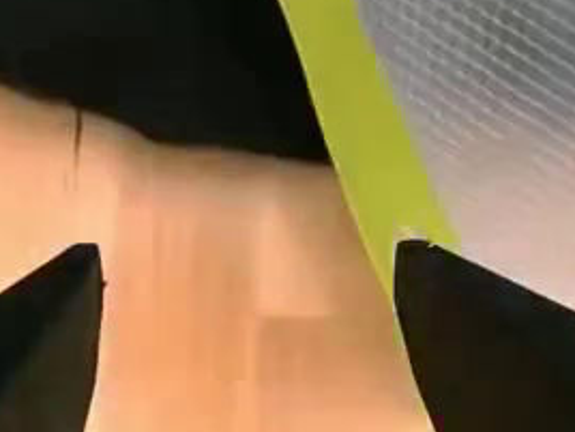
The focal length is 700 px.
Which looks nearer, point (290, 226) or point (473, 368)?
point (473, 368)

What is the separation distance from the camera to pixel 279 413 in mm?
209

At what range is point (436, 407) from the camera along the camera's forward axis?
99 millimetres

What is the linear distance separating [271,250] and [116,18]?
0.08 meters

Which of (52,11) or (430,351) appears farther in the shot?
(52,11)

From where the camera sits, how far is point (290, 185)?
8.43 inches

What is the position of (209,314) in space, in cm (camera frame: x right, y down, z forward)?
(-2.4, 2.9, 20.8)

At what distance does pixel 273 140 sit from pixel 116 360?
8.0cm

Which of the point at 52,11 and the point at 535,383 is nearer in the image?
the point at 535,383

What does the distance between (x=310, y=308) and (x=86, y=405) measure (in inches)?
4.82

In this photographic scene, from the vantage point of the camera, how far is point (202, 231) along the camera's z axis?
20.9cm

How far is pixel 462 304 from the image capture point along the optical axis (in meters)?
0.09

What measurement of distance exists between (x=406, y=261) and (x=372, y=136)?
7.6cm

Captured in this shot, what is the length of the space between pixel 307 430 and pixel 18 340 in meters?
0.15

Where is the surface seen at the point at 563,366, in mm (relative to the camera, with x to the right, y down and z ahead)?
(26, 14, 73)

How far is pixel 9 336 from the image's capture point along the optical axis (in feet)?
0.23

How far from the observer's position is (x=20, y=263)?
0.20 m

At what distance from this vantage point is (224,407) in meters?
0.21

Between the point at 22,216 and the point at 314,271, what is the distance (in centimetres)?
8.9

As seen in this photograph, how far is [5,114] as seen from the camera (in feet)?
0.67

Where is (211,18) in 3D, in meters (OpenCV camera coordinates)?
(-0.023, -0.059, 0.203)
